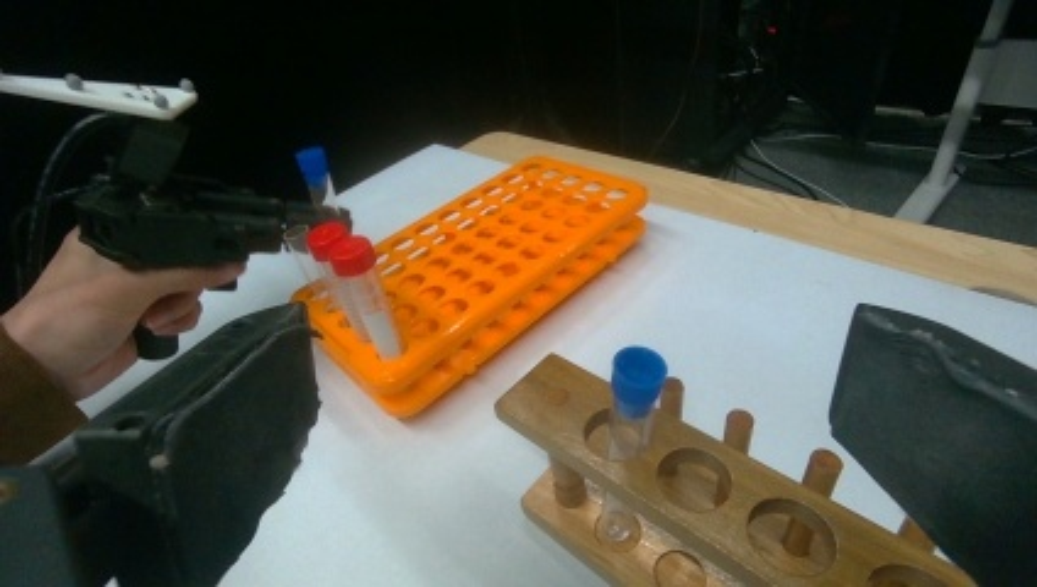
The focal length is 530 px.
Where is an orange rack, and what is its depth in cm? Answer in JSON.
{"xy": [490, 260], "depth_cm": 35.7}
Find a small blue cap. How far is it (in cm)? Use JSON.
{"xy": [639, 365], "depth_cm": 16.1}
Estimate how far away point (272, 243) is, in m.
0.314
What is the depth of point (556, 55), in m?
1.547
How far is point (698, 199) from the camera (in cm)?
49.4
